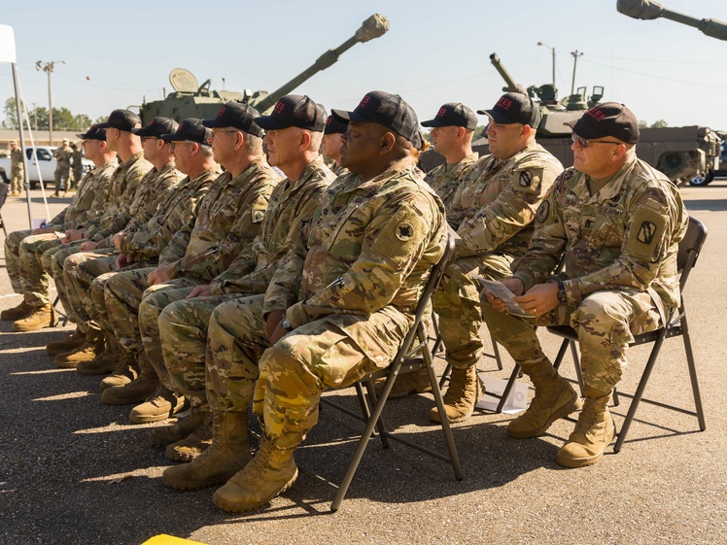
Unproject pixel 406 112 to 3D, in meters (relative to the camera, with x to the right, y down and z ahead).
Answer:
(0.20, -0.73, 3.85)

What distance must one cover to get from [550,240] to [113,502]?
2.65 meters

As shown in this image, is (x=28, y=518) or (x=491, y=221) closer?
(x=28, y=518)

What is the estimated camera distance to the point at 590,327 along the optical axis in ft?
13.1

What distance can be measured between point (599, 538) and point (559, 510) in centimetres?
28

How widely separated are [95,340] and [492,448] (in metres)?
3.23

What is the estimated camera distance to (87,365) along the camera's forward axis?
5928 millimetres

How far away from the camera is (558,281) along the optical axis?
4616 millimetres

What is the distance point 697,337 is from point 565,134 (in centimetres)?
1376

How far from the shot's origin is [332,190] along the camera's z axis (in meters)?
4.09

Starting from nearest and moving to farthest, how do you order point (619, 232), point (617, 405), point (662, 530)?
point (662, 530) < point (619, 232) < point (617, 405)

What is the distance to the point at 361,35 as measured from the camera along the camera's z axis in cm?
1662

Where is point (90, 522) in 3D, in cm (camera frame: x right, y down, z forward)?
(-113, 104, 352)

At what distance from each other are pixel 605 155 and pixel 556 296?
772 millimetres

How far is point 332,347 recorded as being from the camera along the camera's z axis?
344 centimetres

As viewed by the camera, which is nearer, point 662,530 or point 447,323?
point 662,530

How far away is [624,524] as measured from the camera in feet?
11.4

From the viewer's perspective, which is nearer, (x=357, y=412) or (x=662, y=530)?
(x=662, y=530)

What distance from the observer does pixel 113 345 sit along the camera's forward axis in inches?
232

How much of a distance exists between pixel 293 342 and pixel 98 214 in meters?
4.82

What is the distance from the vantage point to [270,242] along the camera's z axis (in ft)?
15.0

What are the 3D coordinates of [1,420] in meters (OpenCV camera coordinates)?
(-2.09, 0.85, 4.89)

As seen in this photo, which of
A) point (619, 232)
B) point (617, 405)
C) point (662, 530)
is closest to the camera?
point (662, 530)
